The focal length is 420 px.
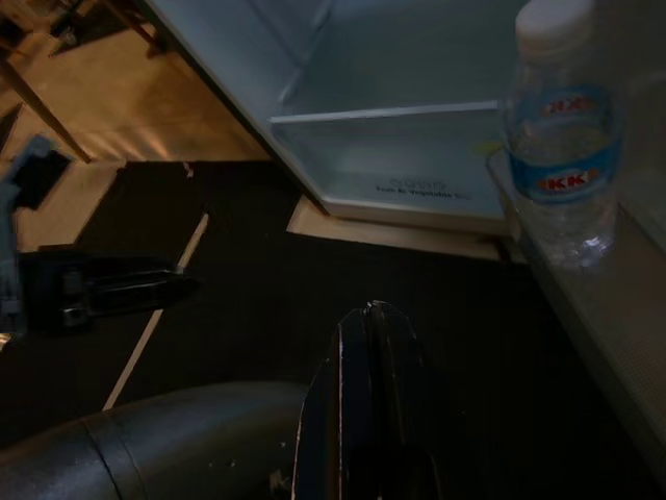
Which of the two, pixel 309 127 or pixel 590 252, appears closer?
pixel 590 252

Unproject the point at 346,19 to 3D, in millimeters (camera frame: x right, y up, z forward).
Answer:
(22, 366, 688)

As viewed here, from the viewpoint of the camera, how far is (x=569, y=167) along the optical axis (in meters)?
0.215

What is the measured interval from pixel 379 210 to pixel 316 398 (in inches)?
26.90

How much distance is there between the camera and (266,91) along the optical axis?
625 millimetres

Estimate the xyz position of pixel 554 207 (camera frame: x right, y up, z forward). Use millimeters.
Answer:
(129, 21, 245)

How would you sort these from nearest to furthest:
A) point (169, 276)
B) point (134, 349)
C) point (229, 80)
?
1. point (169, 276)
2. point (229, 80)
3. point (134, 349)

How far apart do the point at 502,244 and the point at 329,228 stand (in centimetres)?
33.4

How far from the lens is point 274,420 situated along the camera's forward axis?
0.372m

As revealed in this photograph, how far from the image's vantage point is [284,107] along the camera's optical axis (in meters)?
0.647

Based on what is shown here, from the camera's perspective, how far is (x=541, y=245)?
285mm

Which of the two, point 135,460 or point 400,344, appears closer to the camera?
point 400,344

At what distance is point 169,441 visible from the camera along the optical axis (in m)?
0.316

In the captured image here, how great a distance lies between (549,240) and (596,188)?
0.056 m

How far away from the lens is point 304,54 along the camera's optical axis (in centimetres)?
66.0

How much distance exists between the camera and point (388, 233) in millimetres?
778

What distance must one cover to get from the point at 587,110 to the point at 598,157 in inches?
1.03

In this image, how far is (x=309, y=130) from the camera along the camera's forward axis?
2.009 feet

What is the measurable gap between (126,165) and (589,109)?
1503 millimetres

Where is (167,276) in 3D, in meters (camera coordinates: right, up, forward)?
(-0.132, -0.026, 0.336)

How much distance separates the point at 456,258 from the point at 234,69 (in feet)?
1.449

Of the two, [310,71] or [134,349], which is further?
[134,349]

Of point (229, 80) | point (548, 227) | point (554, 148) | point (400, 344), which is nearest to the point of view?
point (400, 344)
